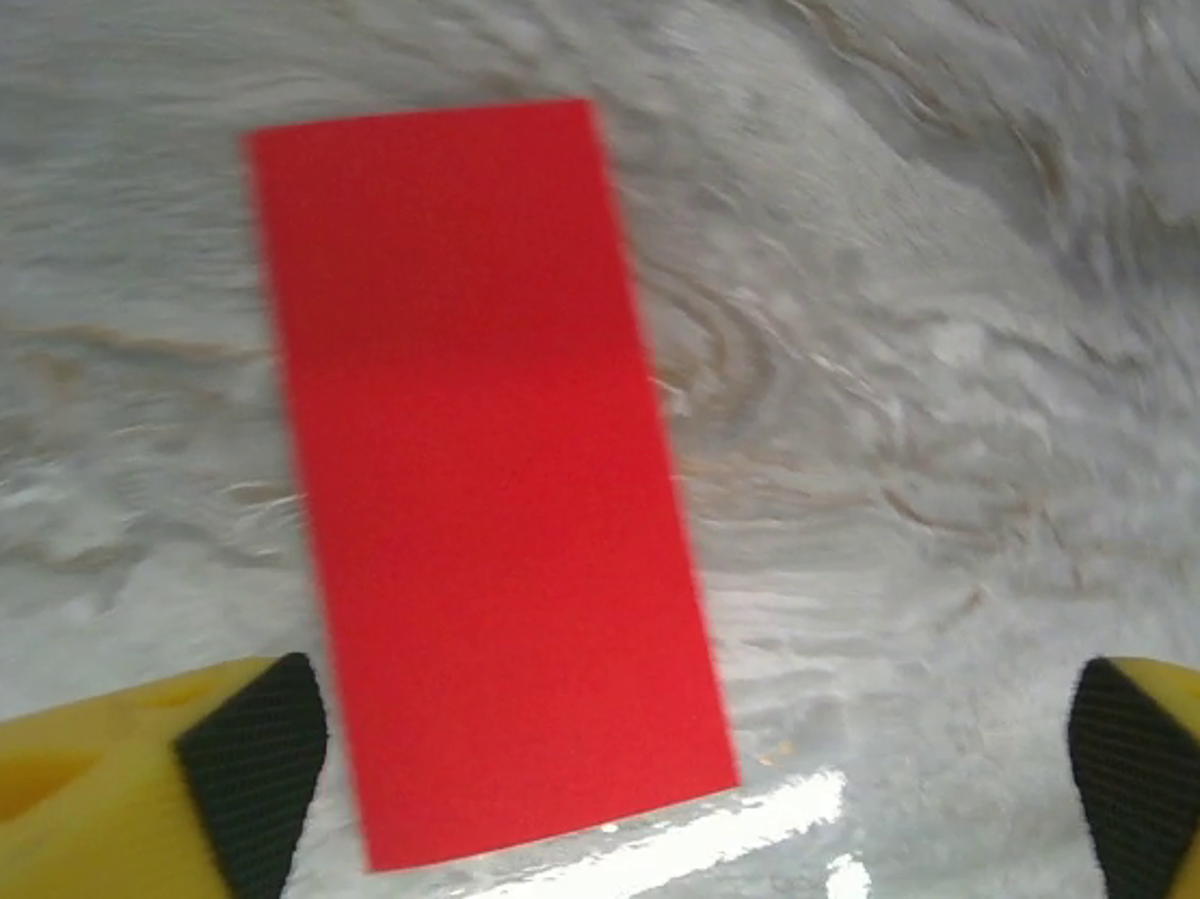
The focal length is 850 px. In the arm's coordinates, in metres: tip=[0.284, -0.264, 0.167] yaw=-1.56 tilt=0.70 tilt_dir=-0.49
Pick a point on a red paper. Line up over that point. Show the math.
Red paper: at (526, 677)
Going straight down, the gripper lands at: (499, 601)
Error right in the picture ~ 0.007 m
Error up in the picture ~ -0.018 m
Picture right, in the arm's axes = (cos(yaw), sin(yaw)) = (cos(-1.56), sin(-1.56)) = (0.011, -1.000)
Picture up, in the arm's axes = (-sin(yaw), cos(yaw)) = (1.000, 0.011)
Move = error right * picture right + error up * picture up = 0.007 * (0.011, -1.000) + (-0.018) * (1.000, 0.011) = (-0.018, -0.007) m
Target = tip + move = (0.284, -0.264) + (-0.018, -0.007) = (0.266, -0.271) m
Length of the move = sqrt((-0.018)**2 + (-0.007)**2) = 0.019 m
Lined up to begin with (within 0.02 m)? 0.019 < 0.02, so yes
